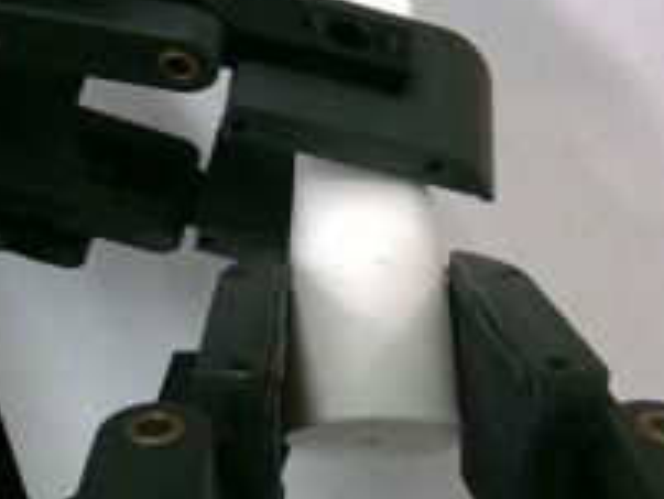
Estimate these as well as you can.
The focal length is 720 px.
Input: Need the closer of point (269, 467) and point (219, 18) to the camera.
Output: point (269, 467)
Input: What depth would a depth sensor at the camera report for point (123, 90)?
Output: 0.214 m
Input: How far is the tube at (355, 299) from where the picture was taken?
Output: 0.085 m
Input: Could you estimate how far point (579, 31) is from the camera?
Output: 0.182 m
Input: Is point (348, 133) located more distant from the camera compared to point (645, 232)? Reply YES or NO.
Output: NO
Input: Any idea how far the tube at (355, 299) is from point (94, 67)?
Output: 0.046 m
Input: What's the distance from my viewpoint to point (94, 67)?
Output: 0.094 m
